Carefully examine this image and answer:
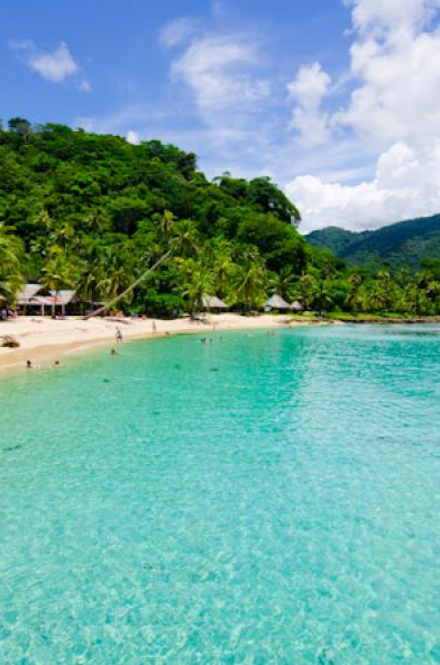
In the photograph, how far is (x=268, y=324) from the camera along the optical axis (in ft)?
248

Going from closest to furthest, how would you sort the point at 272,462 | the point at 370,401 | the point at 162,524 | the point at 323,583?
the point at 323,583
the point at 162,524
the point at 272,462
the point at 370,401

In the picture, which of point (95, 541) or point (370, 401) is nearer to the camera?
point (95, 541)

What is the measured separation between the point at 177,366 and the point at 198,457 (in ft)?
58.5

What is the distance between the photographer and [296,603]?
25.4ft

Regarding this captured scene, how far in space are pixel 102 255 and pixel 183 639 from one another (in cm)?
6170

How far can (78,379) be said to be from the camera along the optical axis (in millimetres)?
26627

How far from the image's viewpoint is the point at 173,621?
286 inches

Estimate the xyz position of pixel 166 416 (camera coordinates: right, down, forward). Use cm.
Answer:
(-204, 318, 1888)

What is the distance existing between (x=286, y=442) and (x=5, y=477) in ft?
27.2

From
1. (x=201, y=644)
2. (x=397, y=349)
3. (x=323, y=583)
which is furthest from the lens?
(x=397, y=349)

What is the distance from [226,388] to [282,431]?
8.06 meters

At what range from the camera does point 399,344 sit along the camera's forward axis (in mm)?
51421

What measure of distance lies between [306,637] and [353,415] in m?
13.2

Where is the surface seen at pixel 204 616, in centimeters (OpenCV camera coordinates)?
(-22, 411, 739)

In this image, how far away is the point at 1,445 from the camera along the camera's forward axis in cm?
1493

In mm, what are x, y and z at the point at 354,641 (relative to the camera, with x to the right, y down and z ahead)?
(1813, 4176, 6920)

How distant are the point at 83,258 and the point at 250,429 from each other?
61369 millimetres

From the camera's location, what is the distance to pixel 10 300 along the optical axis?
4922 centimetres

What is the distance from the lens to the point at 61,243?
253 feet

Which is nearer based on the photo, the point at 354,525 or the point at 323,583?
the point at 323,583

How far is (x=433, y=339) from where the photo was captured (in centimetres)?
5812

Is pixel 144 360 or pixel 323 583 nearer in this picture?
pixel 323 583
